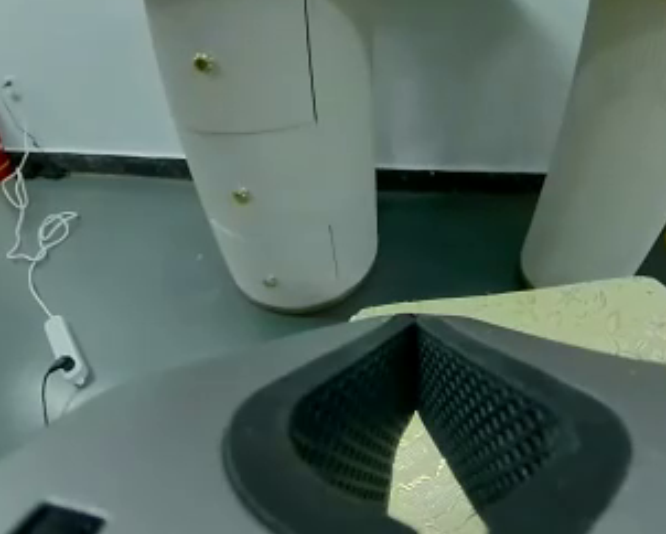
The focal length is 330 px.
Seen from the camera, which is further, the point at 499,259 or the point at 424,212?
the point at 424,212

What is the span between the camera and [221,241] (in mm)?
716

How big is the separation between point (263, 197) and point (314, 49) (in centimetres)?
25.4

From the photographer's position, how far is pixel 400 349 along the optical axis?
4.27 inches

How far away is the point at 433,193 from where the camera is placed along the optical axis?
41.53 inches

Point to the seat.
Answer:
(572, 314)

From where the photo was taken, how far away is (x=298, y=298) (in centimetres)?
77.6

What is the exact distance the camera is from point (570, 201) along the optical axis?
53.5cm

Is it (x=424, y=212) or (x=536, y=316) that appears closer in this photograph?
(x=536, y=316)

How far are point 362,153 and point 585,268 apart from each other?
524 millimetres

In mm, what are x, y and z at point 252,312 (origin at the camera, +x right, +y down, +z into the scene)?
(-194, 112, 854)

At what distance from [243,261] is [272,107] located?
35.9cm

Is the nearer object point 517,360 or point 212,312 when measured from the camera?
point 517,360

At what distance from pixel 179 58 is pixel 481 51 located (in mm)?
731

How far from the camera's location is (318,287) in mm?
759

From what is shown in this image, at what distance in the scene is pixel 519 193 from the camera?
995 mm

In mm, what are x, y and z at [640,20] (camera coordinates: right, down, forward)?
(416, -311, 244)

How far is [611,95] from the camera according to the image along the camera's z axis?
1.155 ft
